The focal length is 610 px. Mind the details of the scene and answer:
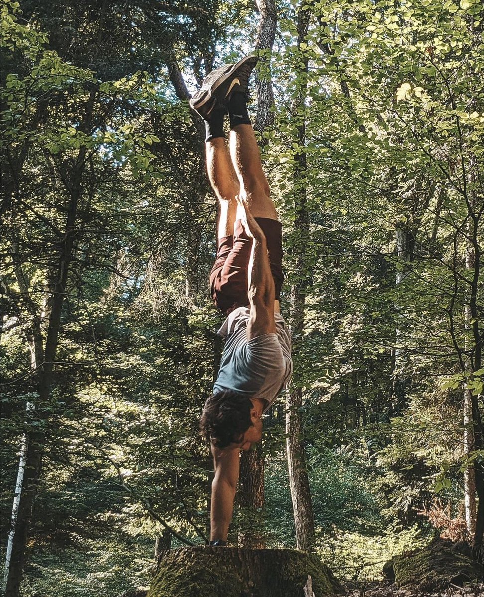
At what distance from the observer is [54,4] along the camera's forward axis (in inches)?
319

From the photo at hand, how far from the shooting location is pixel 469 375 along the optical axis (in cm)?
389

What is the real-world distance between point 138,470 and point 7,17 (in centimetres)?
508

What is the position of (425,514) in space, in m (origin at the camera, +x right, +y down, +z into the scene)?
(3.48, 4.11, 11.59)

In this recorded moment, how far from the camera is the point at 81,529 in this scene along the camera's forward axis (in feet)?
29.1

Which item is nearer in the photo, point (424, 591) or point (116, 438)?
point (424, 591)

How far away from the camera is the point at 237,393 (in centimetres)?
335

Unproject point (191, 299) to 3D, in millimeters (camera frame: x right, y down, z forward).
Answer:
(-732, 18, 8789)

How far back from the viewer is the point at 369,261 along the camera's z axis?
7.85 meters

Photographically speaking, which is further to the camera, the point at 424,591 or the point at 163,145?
the point at 163,145

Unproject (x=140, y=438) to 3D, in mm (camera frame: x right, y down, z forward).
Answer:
(-1335, 1834, 7977)

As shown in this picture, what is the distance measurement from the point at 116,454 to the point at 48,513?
128 cm

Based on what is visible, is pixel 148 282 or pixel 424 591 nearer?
pixel 424 591

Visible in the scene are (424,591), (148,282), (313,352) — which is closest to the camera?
(424,591)

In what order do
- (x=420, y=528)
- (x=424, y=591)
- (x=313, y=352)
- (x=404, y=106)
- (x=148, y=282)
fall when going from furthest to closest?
(x=420, y=528) > (x=148, y=282) > (x=313, y=352) > (x=404, y=106) > (x=424, y=591)

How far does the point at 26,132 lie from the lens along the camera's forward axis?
6203 millimetres

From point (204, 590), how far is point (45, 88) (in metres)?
5.15

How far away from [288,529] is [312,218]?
26.2 feet

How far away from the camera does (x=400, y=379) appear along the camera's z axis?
39.4ft

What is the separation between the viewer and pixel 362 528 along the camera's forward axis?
14617 mm

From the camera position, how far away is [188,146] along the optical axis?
9.12 m

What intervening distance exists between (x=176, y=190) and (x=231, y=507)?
6.57m

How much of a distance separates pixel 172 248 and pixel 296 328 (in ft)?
7.01
